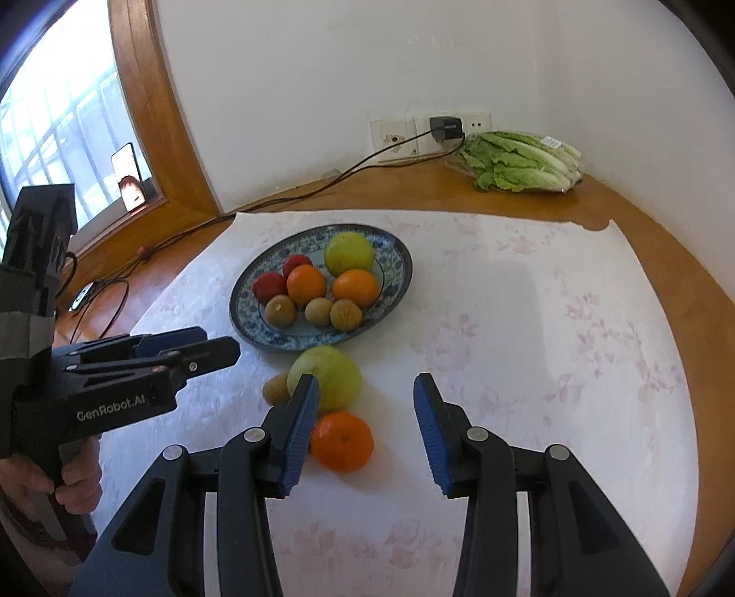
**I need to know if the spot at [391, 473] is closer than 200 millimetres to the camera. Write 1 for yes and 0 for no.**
1

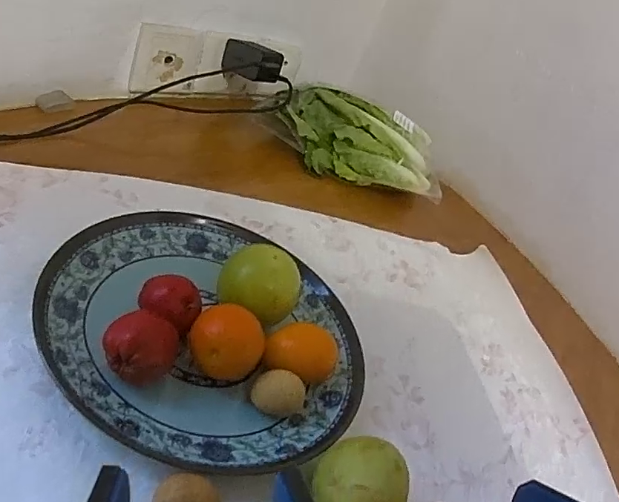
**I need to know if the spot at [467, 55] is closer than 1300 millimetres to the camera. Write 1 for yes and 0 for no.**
1

